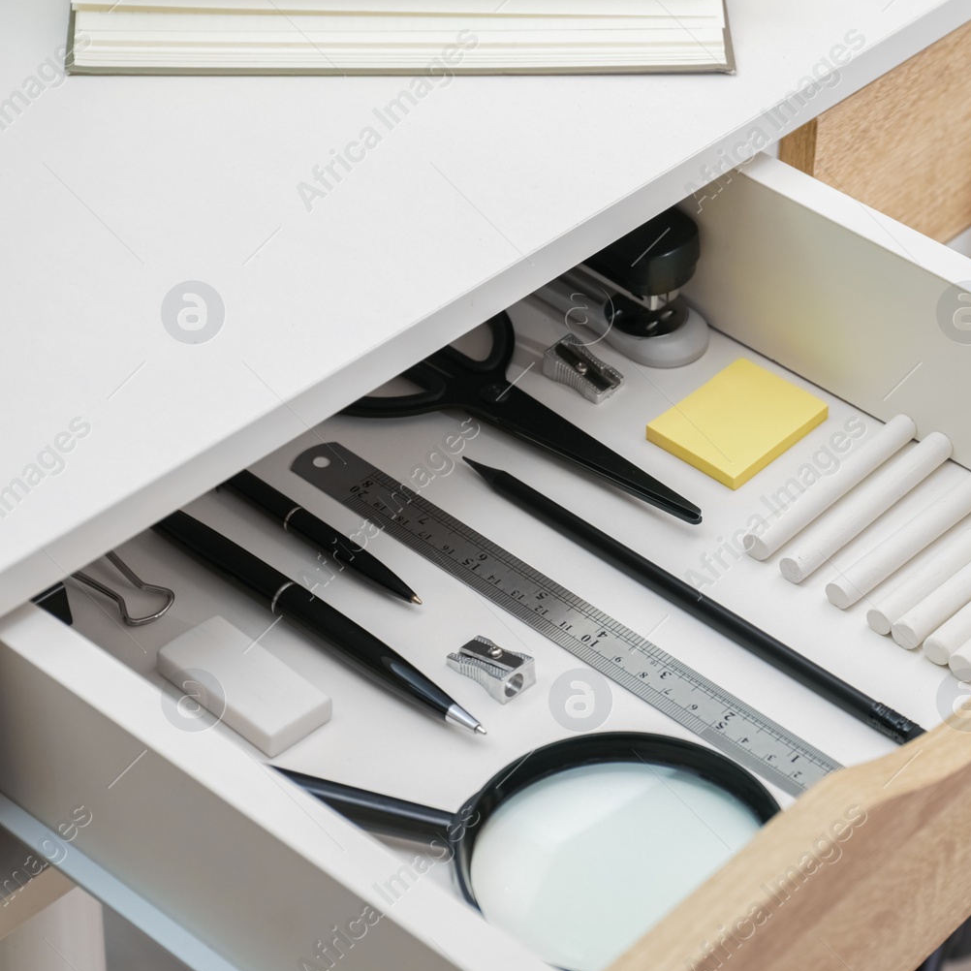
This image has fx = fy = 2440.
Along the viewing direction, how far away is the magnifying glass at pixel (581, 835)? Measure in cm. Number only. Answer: 67.0
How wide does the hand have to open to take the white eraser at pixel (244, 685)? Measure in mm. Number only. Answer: 23
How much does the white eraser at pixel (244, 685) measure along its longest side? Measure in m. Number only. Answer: 0.048
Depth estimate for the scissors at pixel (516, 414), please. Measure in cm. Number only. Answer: 78.6
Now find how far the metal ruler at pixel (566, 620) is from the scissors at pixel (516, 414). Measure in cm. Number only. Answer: 8.3
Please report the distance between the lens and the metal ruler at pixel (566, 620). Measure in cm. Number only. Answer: 73.7
